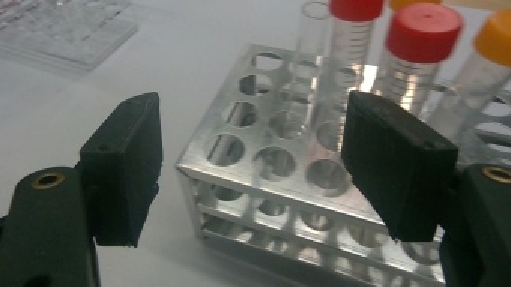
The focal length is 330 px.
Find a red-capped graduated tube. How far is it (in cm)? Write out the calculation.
Position in the image: (426, 24)
Opposite edges: (387, 41), (438, 63)
Apparent size = sqrt((438 - 387)^2 + (63 - 41)^2) = 56 px
Real size ≈ 1.7 cm
Depth = focal length * real size / apparent size = 330 * 1.7 / 56 = 10.0 cm
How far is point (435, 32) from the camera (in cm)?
9.9
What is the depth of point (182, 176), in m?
0.15
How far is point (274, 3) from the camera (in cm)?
39.2
